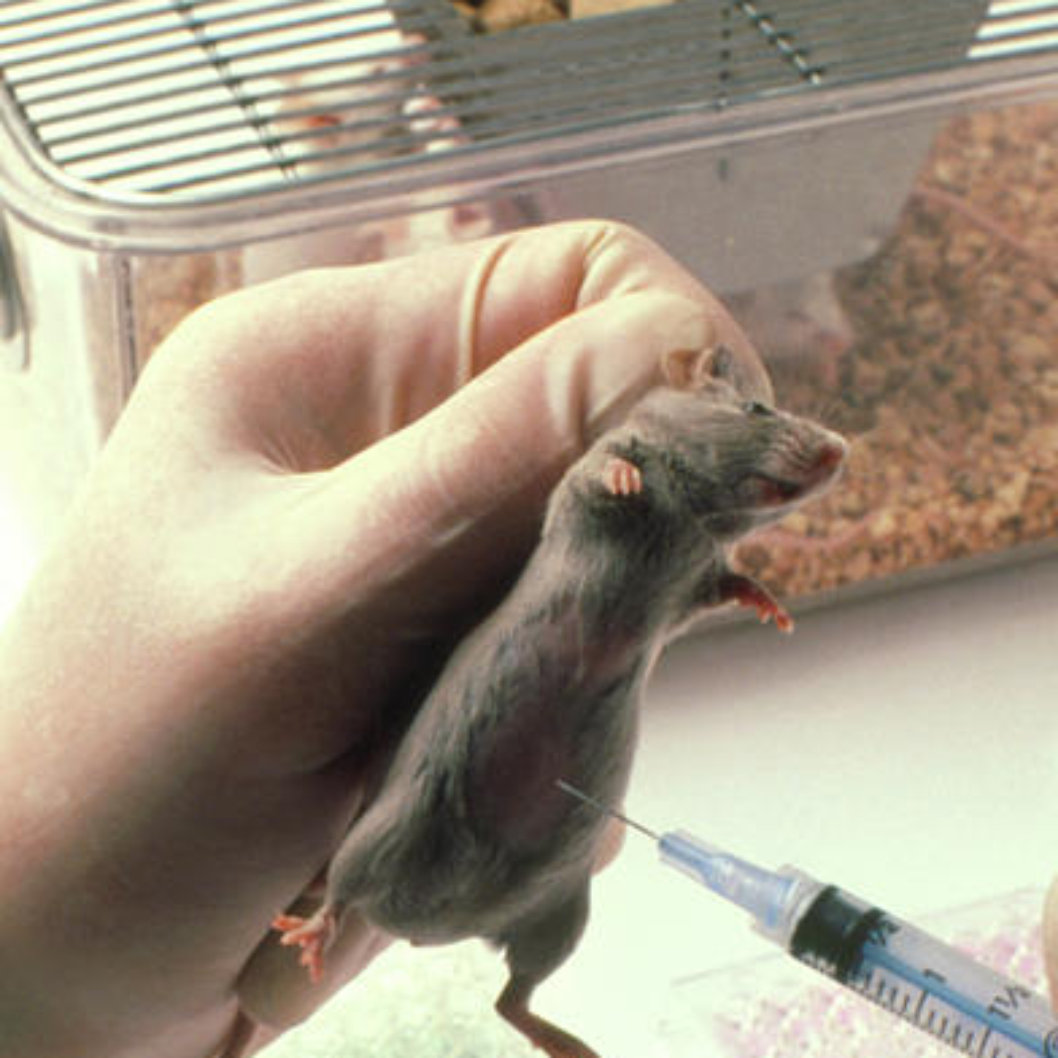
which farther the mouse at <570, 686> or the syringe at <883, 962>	The syringe.
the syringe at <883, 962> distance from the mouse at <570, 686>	0.10 m.
